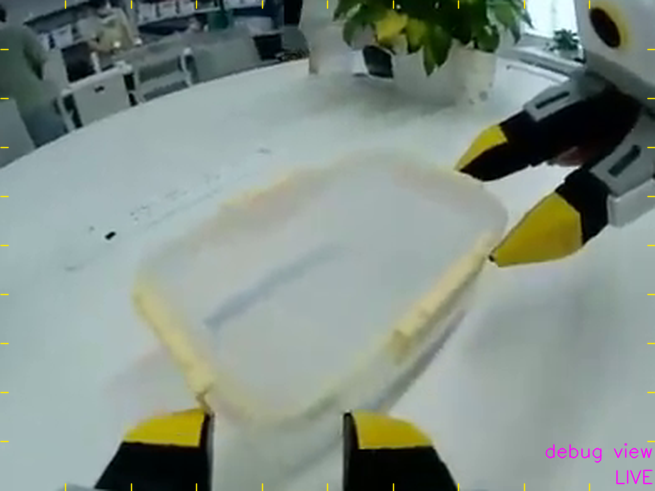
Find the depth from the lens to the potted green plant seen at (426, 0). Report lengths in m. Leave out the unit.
0.438

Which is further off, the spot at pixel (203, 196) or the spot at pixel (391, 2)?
spot at pixel (391, 2)

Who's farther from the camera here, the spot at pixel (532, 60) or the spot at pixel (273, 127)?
spot at pixel (532, 60)

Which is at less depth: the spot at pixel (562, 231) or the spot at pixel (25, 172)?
spot at pixel (562, 231)

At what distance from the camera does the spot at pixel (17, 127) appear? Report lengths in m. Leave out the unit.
0.737

